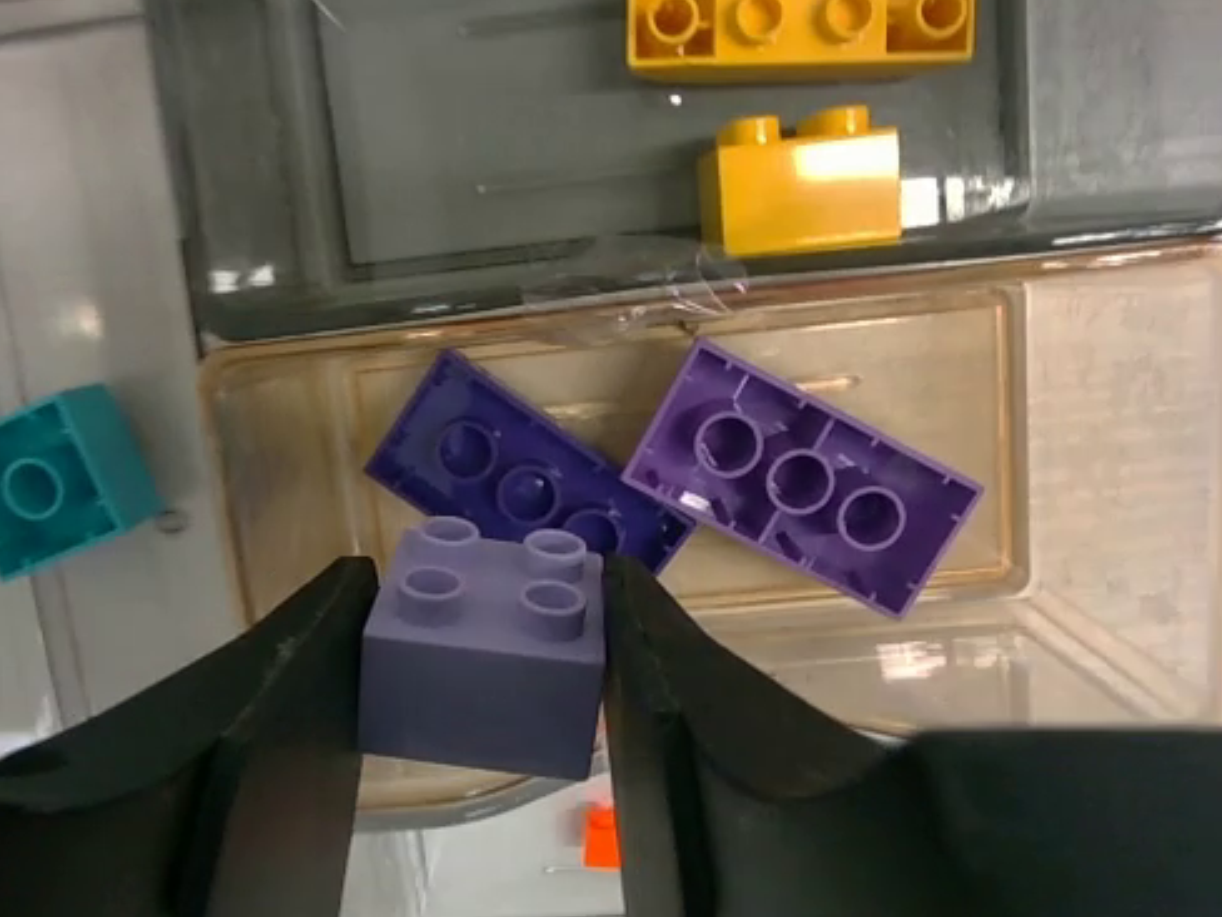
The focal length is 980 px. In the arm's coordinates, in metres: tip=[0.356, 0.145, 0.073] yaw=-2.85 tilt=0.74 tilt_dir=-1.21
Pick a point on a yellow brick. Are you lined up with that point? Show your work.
Yellow brick: at (812, 191)
Going straight down, the gripper lands at: (484, 576)
Gap right in the picture ~ 0.055 m
Gap up in the picture ~ 0.060 m
Picture right, in the arm's axes = (cos(yaw), sin(yaw)) = (cos(-2.85), sin(-2.85)) = (-0.958, -0.287)
Picture up, in the arm's axes = (-sin(yaw), cos(yaw)) = (0.287, -0.958)
Move = gap right * picture right + gap up * picture up = 0.055 * (-0.958, -0.287) + 0.060 * (0.287, -0.958) = (-0.035, -0.073) m
Goal = tip + move = (0.356, 0.145) + (-0.035, -0.073) = (0.321, 0.072) m
Distance to move = sqrt((-0.035)**2 + (-0.073)**2) = 0.081 m
Lined up (within 0.02 m)? 0.081 >= 0.02, so no
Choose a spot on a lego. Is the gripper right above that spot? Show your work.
Lego: at (51, 479)
Going straight down, the gripper lands at: (484, 576)
Gap right in the picture ~ -0.098 m
Gap up in the picture ~ 0.007 m
Picture right, in the arm's axes = (cos(yaw), sin(yaw)) = (cos(-2.85), sin(-2.85)) = (-0.958, -0.287)
Picture up, in the arm's axes = (-sin(yaw), cos(yaw)) = (0.287, -0.958)
Move = gap right * picture right + gap up * picture up = -0.098 * (-0.958, -0.287) + 0.007 * (0.287, -0.958) = (0.096, 0.021) m
Goal = tip + move = (0.356, 0.145) + (0.096, 0.021) = (0.452, 0.166) m
Distance to move = sqrt(0.096**2 + 0.021**2) = 0.098 m
Lined up (within 0.02 m)? 0.098 >= 0.02, so no
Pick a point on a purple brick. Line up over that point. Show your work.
Purple brick: at (742, 449)
Going straight down, the gripper lands at: (484, 576)
Gap right in the picture ~ 0.045 m
Gap up in the picture ~ 0.012 m
Picture right, in the arm's axes = (cos(yaw), sin(yaw)) = (cos(-2.85), sin(-2.85)) = (-0.958, -0.287)
Picture up, in the arm's axes = (-sin(yaw), cos(yaw)) = (0.287, -0.958)
Move = gap right * picture right + gap up * picture up = 0.045 * (-0.958, -0.287) + 0.012 * (0.287, -0.958) = (-0.040, -0.024) m
Goal = tip + move = (0.356, 0.145) + (-0.040, -0.024) = (0.316, 0.121) m
Distance to move = sqrt((-0.040)**2 + (-0.024)**2) = 0.047 m
Lined up to begin with (within 0.02 m)? 0.047 >= 0.02, so no
